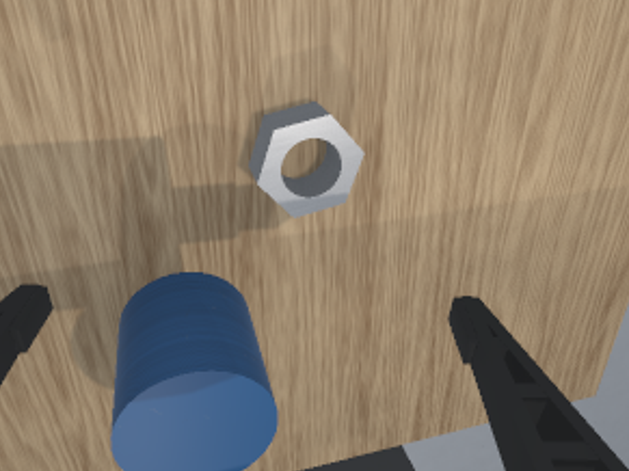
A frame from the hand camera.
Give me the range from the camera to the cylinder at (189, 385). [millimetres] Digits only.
148
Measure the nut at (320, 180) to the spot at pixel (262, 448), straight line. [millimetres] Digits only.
92
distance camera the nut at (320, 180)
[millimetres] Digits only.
179
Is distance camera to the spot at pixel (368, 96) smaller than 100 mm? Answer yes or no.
No
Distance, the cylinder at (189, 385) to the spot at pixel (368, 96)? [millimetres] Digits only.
112
